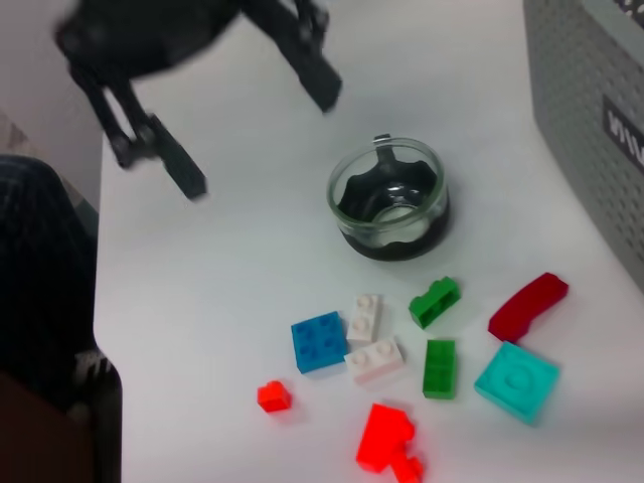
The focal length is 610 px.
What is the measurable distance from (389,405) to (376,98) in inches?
10.49

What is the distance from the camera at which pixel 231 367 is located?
0.391 m

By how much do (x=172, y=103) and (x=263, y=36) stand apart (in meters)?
0.113

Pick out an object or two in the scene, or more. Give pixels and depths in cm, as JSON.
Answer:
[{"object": "cup", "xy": [390, 198], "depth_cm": 42.0}]

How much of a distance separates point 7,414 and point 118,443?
9.29 inches

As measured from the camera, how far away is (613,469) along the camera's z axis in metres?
0.289

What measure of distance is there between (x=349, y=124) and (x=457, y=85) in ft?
0.295

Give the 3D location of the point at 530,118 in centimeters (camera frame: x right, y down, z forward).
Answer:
(14.4, -9.0, 43.8)

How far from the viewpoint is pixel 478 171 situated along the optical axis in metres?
0.424

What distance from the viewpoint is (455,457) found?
0.315 m

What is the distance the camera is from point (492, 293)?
36.4cm

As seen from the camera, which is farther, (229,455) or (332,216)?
(332,216)

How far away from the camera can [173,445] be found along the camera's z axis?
0.371 metres

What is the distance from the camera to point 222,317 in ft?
1.372

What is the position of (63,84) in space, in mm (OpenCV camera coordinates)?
(-321, -195, 748)

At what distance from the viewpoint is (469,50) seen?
0.503 meters

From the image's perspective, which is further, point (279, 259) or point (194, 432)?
point (279, 259)

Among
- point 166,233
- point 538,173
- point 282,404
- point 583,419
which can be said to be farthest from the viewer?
point 166,233
